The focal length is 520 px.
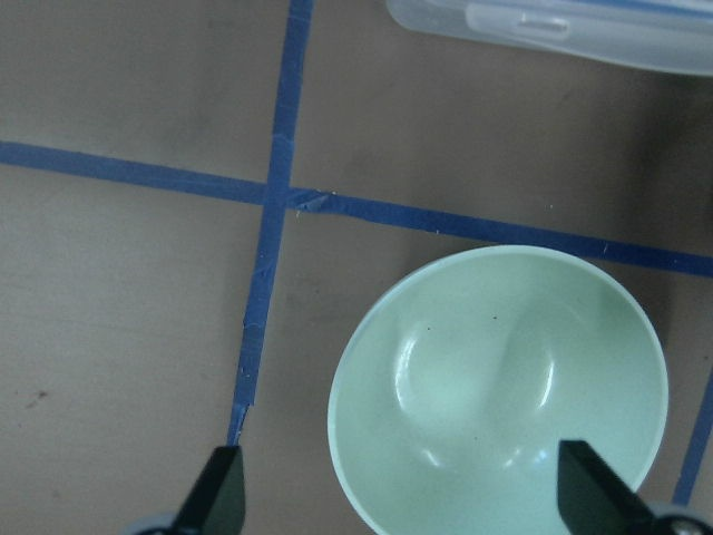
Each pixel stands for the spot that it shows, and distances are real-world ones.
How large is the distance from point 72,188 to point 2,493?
0.16 m

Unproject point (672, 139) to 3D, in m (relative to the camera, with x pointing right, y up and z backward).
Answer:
(0.147, 0.060, -0.243)

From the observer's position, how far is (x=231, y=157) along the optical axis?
9.07 inches

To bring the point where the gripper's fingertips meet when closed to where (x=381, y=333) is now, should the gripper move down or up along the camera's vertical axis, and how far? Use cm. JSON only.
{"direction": "up", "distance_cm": 2.8}

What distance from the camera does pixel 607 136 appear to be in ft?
0.79

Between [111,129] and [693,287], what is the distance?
0.28 meters

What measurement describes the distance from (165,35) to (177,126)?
0.04m

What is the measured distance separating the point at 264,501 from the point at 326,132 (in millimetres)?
185

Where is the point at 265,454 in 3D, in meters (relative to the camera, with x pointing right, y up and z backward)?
(-0.046, -0.093, -0.259)

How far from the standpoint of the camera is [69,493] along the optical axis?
10.05 inches

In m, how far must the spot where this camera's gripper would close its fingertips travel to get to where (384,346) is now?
0.08

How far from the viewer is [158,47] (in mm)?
220

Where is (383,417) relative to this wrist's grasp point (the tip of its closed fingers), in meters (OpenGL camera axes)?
(0.000, -0.012, -0.081)

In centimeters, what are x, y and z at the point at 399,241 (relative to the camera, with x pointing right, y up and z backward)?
(1.9, 1.2, -24.3)

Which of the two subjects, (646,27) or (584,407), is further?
(584,407)

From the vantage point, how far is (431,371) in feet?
0.82

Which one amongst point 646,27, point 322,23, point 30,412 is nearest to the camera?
point 646,27

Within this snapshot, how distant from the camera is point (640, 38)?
164mm

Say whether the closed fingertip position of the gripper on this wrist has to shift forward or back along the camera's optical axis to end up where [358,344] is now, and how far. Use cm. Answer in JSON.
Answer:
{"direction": "forward", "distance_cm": 4.1}

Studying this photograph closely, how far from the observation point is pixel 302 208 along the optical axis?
237 mm

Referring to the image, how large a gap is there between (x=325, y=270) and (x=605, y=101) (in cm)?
15.0

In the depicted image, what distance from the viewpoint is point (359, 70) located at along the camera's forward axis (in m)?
0.23

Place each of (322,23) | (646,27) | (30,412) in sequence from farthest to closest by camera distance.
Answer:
(30,412) → (322,23) → (646,27)

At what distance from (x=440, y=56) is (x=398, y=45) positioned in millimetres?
19

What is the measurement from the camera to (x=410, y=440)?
249 millimetres

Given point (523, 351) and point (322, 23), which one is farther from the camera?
point (523, 351)
